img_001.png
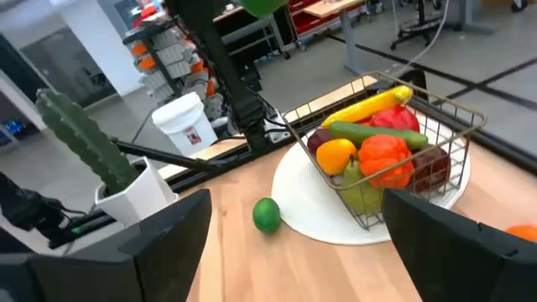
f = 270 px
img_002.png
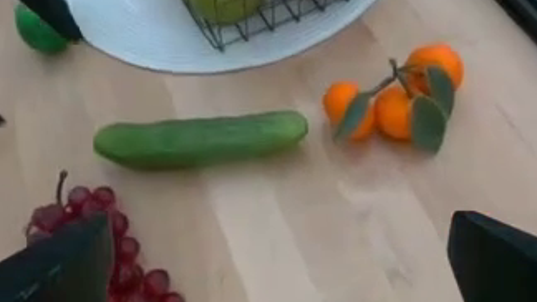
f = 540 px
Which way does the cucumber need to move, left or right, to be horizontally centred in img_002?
right
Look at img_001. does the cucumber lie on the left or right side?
right
